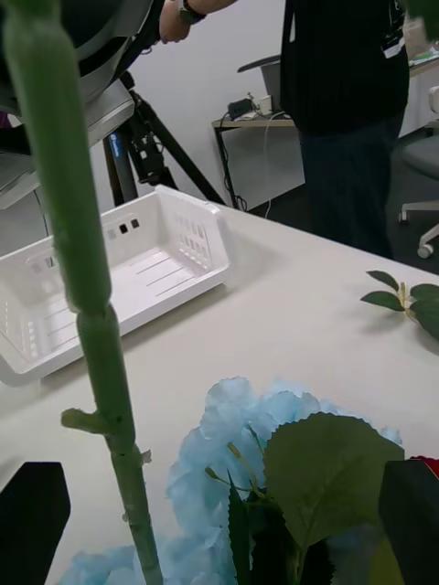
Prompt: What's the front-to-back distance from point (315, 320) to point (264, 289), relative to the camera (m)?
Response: ~0.088 metres

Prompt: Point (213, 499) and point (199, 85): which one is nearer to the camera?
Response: Point (213, 499)

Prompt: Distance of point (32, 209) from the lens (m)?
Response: ~1.854 metres

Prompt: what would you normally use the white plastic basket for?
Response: storing or carrying small items

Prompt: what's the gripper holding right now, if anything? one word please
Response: nothing

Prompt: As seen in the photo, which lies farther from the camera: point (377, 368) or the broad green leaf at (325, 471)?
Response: Point (377, 368)

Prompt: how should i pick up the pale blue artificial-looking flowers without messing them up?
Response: grip them gently by the stem so the petals don't get crushed.

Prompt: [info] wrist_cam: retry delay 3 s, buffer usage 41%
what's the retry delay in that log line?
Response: 3 s

